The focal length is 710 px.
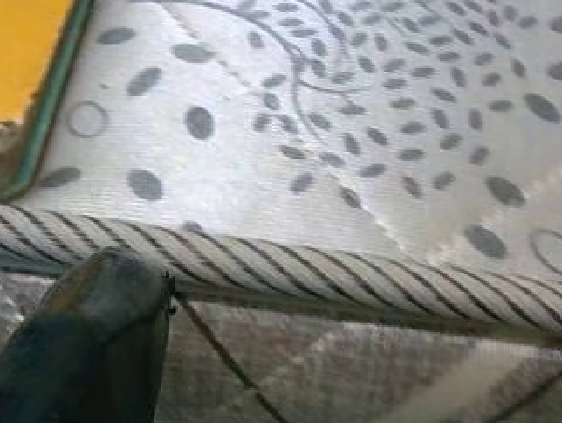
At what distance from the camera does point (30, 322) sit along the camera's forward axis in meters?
0.075

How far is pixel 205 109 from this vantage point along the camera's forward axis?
0.132 metres

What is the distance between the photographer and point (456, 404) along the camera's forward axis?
0.114 meters

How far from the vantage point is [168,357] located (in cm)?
11.4

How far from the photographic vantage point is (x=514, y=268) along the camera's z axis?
0.389 feet

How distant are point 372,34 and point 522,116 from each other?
0.034 m

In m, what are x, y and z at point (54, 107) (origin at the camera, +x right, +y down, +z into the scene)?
(-0.039, -0.018, 0.128)

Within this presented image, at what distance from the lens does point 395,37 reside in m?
0.145

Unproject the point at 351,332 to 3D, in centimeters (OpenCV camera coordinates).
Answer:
(1.1, 1.9, 11.2)

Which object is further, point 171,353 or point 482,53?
point 482,53

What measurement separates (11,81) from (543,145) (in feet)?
0.318

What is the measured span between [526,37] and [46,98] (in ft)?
0.312

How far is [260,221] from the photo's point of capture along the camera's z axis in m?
0.122

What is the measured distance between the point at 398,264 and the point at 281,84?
4.4cm

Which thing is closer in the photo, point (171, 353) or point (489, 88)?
point (171, 353)

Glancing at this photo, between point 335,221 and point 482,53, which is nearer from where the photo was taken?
point 335,221

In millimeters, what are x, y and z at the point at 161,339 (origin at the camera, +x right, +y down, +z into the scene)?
(-16, 17, 97)

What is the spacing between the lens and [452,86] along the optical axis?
0.138 m

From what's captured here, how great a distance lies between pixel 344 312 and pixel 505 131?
0.163 feet

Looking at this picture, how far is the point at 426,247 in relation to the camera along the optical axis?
0.121 meters
